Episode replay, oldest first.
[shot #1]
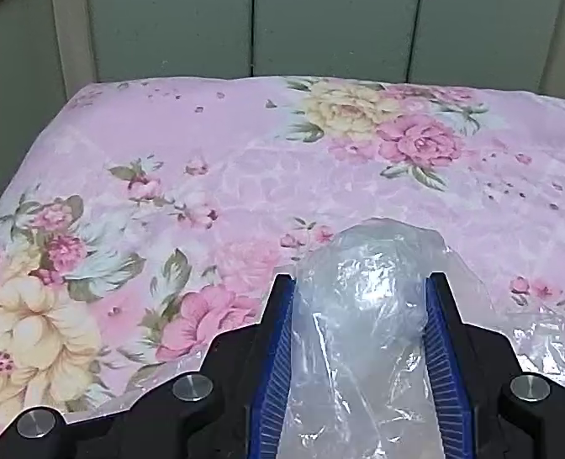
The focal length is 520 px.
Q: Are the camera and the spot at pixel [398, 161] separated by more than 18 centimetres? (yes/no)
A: Yes
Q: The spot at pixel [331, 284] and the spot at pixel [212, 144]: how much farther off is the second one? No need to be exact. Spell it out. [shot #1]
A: Thirty-one centimetres
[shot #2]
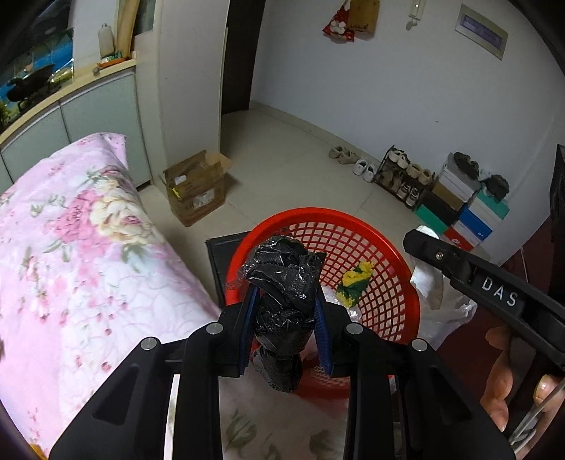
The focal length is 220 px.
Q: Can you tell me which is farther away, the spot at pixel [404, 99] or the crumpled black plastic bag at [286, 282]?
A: The spot at pixel [404, 99]
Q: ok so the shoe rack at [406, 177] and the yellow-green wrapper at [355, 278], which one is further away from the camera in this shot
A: The shoe rack
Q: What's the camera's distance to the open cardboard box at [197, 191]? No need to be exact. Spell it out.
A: Ninety-three centimetres
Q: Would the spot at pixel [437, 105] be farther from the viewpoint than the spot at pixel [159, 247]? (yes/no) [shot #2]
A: Yes
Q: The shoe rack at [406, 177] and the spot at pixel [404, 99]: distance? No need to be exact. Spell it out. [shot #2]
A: Sixty centimetres
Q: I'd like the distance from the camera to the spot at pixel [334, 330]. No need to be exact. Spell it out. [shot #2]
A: Eight centimetres
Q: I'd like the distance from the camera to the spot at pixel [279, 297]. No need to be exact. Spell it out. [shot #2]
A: Ten centimetres
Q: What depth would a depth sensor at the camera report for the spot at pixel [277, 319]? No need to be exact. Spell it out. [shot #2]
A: Ten centimetres
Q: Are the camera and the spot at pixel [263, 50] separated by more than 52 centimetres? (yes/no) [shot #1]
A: Yes
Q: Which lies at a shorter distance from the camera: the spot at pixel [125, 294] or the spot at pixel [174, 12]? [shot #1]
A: The spot at pixel [125, 294]
